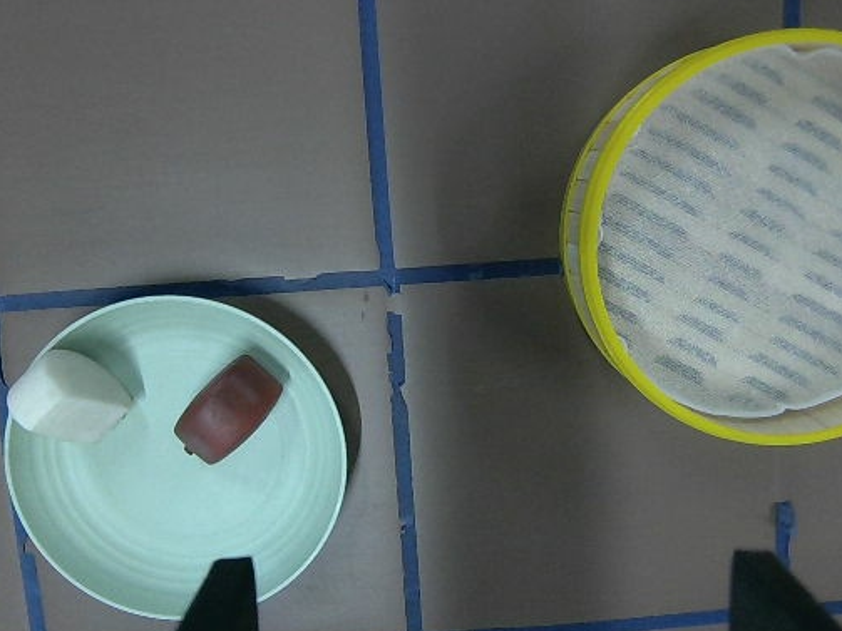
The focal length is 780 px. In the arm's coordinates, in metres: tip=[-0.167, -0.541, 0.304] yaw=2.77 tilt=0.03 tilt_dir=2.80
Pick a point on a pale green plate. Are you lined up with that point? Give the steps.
Pale green plate: at (128, 513)
Where the gripper would land: (436, 333)
Error right in the image ≈ -0.193 m
Error up in the image ≈ -0.107 m
Image right, in the arm's axes = (cos(yaw), sin(yaw)) = (cos(2.77), sin(2.77)) = (-0.932, 0.363)
Image up, in the arm's axes = (-sin(yaw), cos(yaw)) = (-0.363, -0.932)
Move = error right × image right + error up × image up = -0.193 × (-0.932, 0.363) + (-0.107) × (-0.363, -0.932) = (0.219, 0.030) m
New position = tip + move = (-0.167, -0.541) + (0.219, 0.030) = (0.052, -0.511) m
Length of the move = √(0.219² + 0.030²) = 0.221 m
Lined up (within 0.02 m)? 0.221 ≥ 0.02, so no
